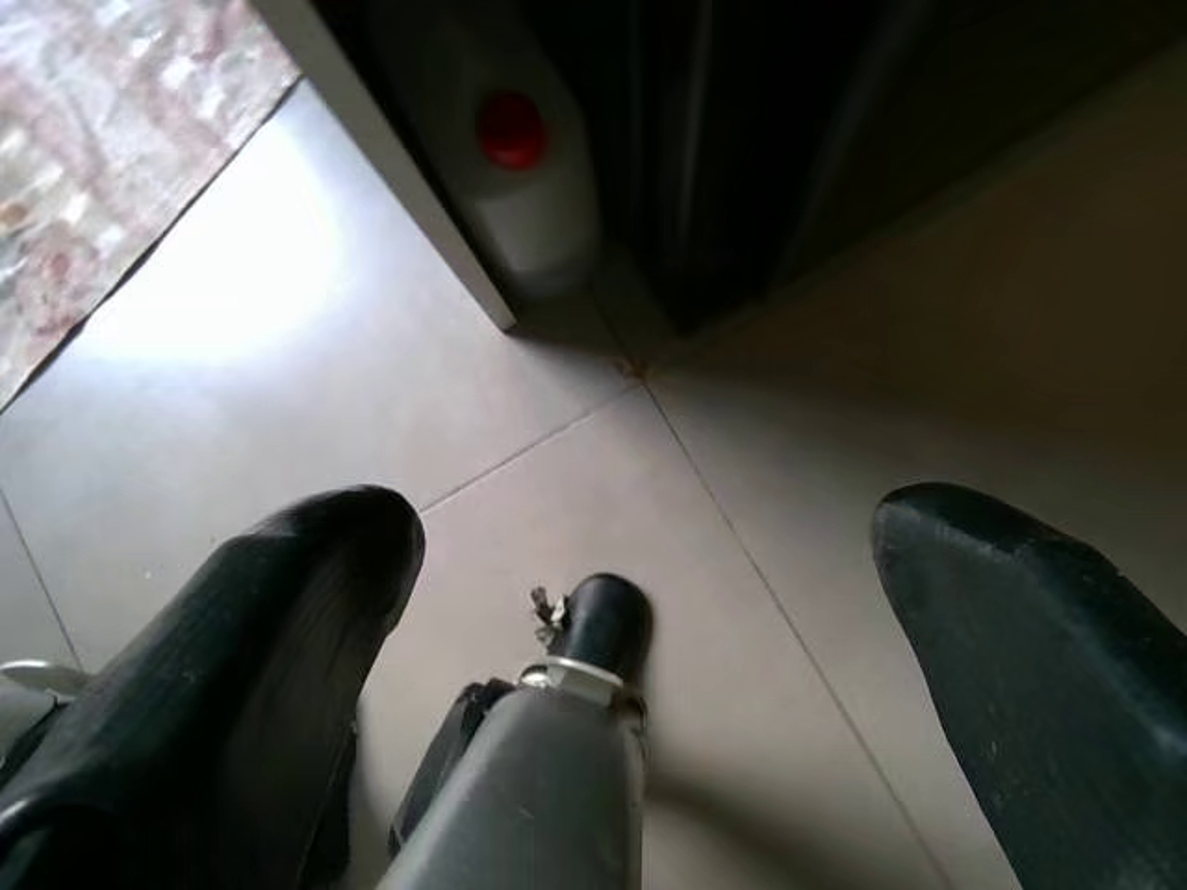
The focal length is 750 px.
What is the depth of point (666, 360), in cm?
68.2
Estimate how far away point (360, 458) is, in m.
0.700
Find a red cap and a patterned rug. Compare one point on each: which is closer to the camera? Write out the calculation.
Red cap: pixel (512, 138), depth ≈ 45.8 cm
Patterned rug: pixel (130, 97), depth ≈ 76.7 cm
Depths: 45.8 < 76.7
Closer to the camera: red cap
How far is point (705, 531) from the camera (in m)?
0.665
